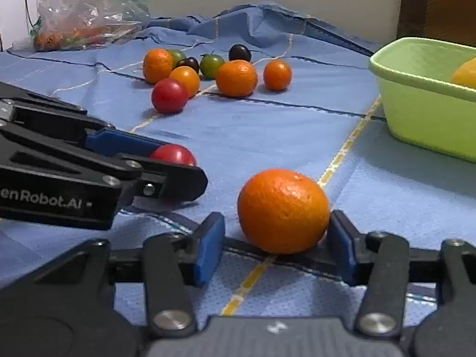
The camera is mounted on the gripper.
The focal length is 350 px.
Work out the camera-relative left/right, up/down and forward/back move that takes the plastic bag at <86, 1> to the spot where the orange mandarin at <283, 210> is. 35.2 cm to the right, 28.2 cm down, 40.6 cm back.
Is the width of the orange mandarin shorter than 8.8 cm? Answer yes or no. Yes.
